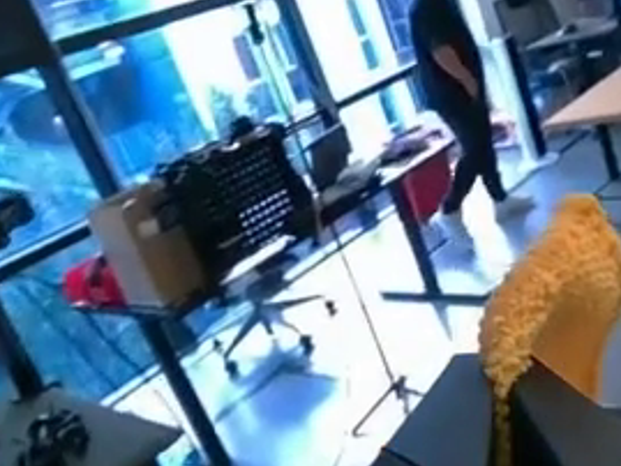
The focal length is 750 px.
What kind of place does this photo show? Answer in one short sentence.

It shows a bright indoor workspace with large windows.

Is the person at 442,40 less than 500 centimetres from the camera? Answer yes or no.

yes

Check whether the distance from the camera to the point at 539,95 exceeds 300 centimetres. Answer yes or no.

yes

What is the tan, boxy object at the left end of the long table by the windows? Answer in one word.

Box

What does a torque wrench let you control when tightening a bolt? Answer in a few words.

How much turning force is applied

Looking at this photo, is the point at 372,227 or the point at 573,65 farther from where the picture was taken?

the point at 372,227

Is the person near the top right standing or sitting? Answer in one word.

Standing

